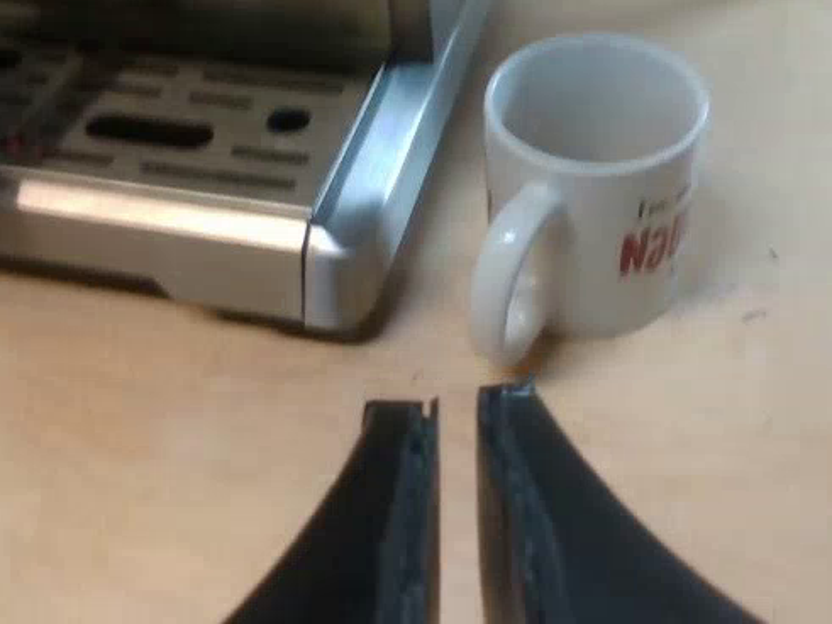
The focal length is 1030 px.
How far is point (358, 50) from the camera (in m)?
0.469
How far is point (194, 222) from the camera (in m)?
0.395
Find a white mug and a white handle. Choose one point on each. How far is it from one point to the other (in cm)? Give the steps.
White mug: at (595, 116), depth: about 42.4 cm
White handle: at (519, 323), depth: about 39.0 cm
Gap across the image: about 8.9 cm
Depth gap = 42.4 - 39.0 = 3.4 cm
Distance = sqrt(gap across the image^2 + depth gap^2) = sqrt(8.9^2 + 3.4^2) = 9.5 cm
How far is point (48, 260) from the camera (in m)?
0.454
